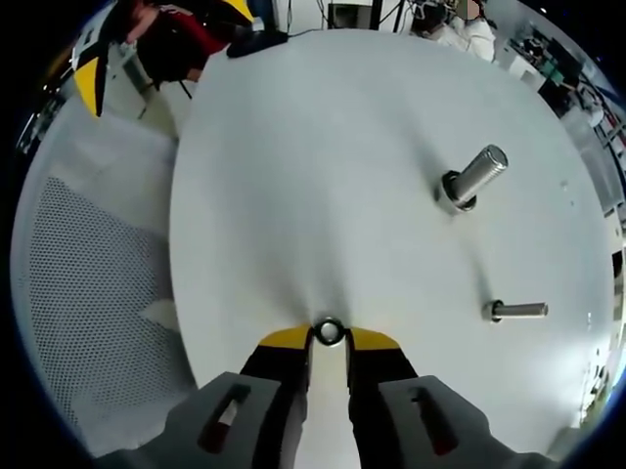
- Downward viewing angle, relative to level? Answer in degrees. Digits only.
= 73
